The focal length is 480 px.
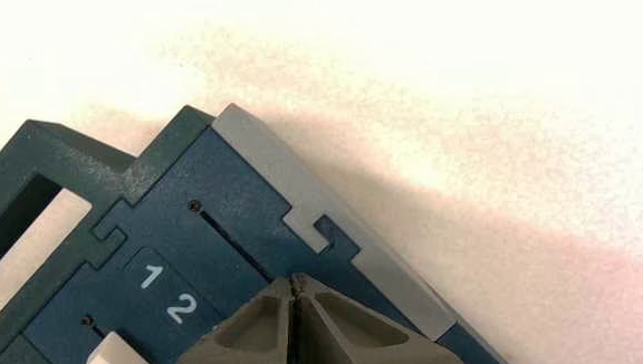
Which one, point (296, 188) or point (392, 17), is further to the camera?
point (392, 17)

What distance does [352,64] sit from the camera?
0.239m

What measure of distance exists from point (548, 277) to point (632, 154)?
2.72 inches

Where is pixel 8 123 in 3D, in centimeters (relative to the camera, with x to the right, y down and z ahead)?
(-16.9, -3.2, 23.9)

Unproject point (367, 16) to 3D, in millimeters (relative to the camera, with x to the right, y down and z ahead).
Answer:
(21, -80, 238)

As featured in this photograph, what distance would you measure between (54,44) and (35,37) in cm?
1.1

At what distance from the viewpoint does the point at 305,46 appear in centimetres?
23.9

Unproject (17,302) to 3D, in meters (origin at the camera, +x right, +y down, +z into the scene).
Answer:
(-0.109, 0.043, 0.156)

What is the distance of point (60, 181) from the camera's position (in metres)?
0.155

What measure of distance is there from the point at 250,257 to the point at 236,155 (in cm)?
3.4

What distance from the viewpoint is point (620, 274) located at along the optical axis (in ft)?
0.801

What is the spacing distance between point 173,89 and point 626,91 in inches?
8.54

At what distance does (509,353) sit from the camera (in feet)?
0.805

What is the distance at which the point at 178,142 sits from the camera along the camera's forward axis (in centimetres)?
15.5

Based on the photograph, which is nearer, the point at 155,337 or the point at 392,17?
the point at 155,337

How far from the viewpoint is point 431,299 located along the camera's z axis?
158 millimetres

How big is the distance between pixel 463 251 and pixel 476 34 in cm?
10.5

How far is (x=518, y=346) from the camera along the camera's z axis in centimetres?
24.5

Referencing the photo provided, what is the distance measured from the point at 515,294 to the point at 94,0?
0.852ft

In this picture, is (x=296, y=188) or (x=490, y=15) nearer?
(x=296, y=188)

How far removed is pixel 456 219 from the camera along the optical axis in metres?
0.243
